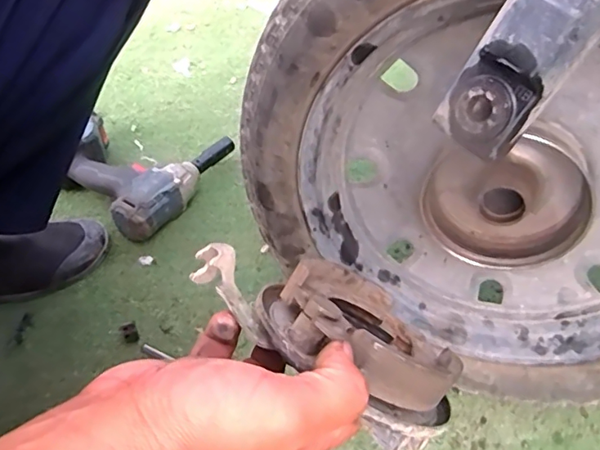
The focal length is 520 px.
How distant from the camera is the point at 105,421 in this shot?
19.0 cm

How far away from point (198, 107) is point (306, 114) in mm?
544

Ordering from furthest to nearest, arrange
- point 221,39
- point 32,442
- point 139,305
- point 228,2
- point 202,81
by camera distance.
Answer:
point 228,2 → point 221,39 → point 202,81 → point 139,305 → point 32,442

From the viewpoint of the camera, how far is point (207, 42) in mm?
1095

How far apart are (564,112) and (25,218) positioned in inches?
21.12

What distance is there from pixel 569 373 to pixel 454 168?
0.206m

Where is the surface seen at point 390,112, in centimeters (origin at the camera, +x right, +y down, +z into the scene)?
(7.4, -9.3, 44.0)

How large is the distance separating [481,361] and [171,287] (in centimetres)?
35.4

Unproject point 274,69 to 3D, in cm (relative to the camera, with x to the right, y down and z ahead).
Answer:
(-2.0, -11.7, 39.4)

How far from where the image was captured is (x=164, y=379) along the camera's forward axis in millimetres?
202

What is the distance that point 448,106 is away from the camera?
281mm

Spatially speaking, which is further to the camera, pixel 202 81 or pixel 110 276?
pixel 202 81

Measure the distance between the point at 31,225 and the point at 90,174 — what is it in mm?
126

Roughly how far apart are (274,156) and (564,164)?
0.222m

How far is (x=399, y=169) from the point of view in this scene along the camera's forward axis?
0.459m

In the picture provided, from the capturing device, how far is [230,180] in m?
0.759

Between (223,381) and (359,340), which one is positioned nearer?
(223,381)

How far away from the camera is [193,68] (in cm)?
101.2

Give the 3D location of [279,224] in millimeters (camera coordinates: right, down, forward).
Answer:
(-19, 0, 478)

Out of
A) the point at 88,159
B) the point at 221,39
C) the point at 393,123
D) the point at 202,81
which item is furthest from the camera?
the point at 221,39

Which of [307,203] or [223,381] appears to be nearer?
[223,381]

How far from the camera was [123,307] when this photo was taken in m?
0.597

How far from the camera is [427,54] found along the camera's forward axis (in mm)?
402
